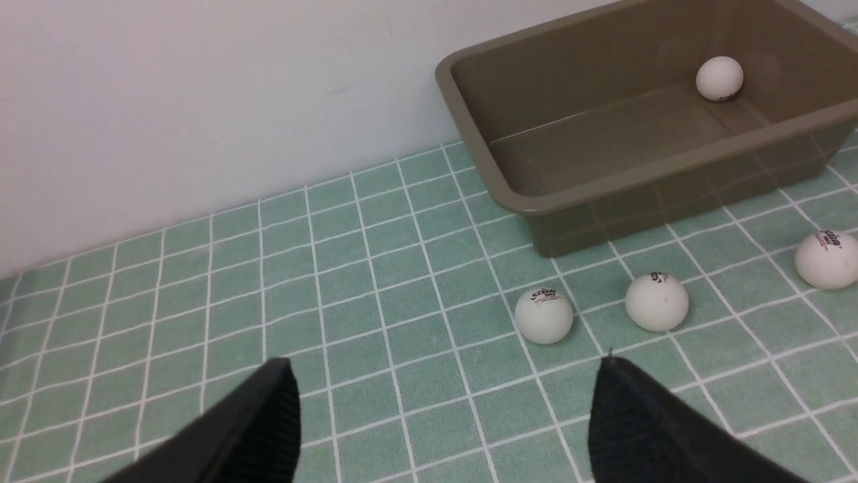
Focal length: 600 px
The answer for where the table tennis ball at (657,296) is vertically in the image relative to the box at (608,153) is down.
to get centred horizontally in the frame, the box at (608,153) needs to go left.
Answer: to be horizontally centred in the photo, the table tennis ball moves left.
